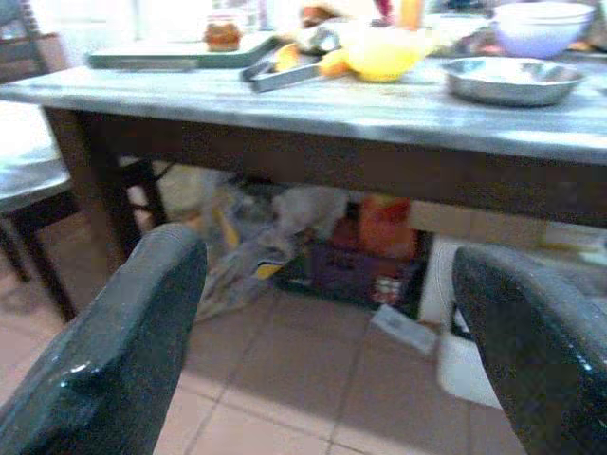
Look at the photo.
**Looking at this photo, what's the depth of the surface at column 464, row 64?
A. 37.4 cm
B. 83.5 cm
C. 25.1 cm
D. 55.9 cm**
D. 55.9 cm

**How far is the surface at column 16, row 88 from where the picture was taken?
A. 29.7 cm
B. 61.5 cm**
B. 61.5 cm

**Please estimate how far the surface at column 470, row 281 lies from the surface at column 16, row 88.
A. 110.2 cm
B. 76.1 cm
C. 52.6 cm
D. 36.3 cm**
B. 76.1 cm

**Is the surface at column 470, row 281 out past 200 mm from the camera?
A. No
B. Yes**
A. No

